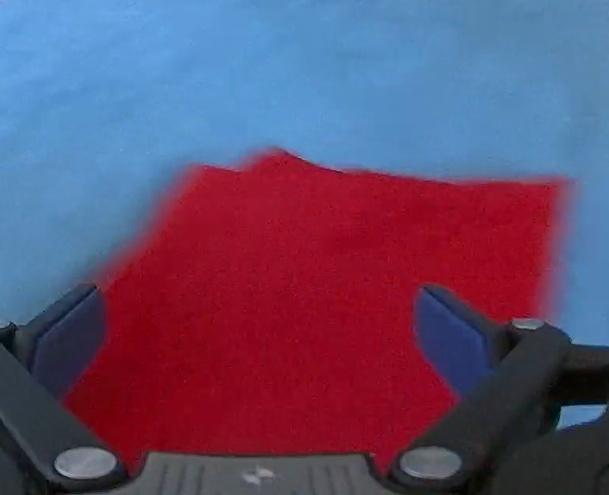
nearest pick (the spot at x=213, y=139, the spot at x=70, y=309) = spot at x=70, y=309
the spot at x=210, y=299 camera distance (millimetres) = 331
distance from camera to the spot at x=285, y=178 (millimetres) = 404
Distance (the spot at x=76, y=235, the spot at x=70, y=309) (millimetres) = 289
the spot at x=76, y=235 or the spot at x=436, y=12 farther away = spot at x=436, y=12
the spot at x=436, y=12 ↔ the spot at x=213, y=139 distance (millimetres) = 318
